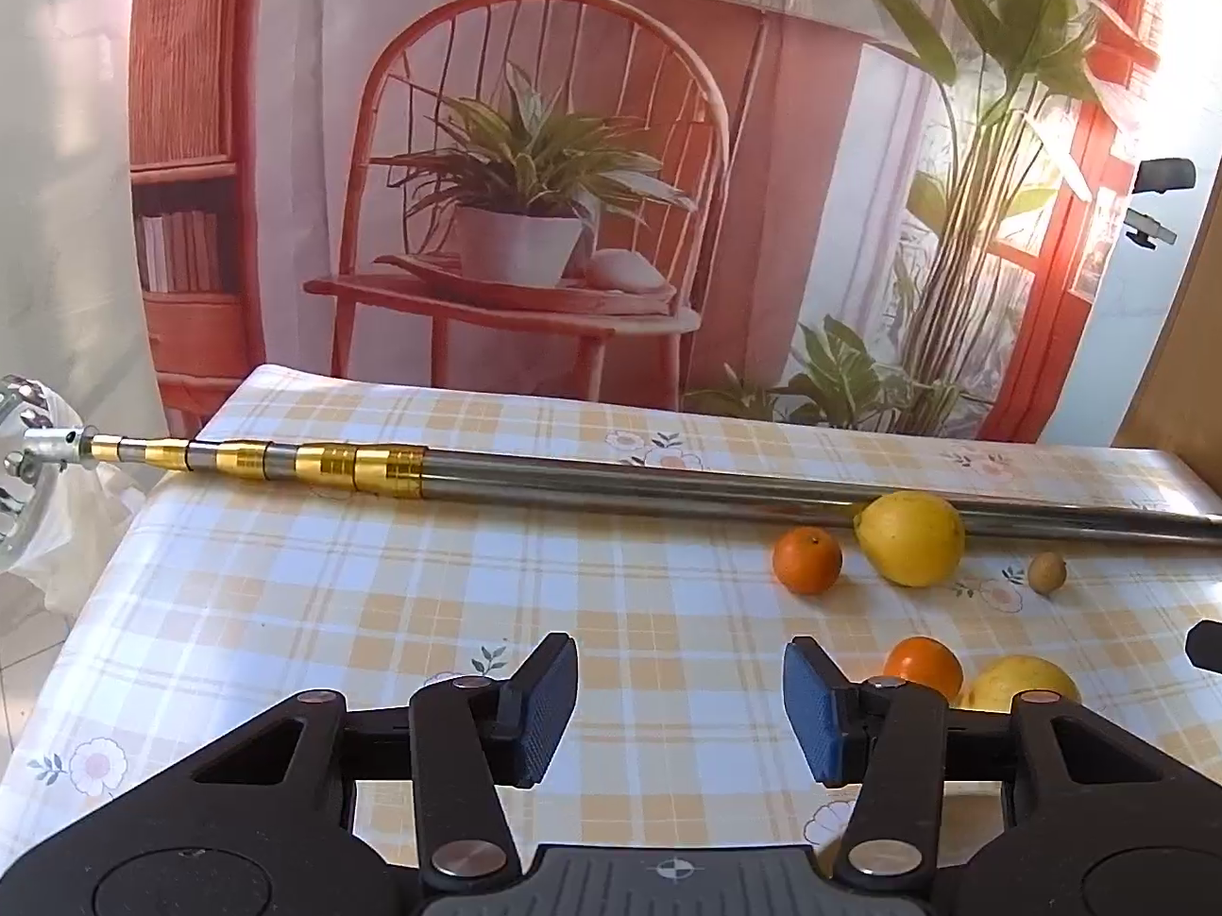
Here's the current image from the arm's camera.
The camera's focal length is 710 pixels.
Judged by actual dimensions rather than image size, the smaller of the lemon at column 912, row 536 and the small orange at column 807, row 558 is the small orange.
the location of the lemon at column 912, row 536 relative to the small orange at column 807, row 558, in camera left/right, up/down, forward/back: 2.4 inches right, 0.4 inches up and 0.2 inches forward
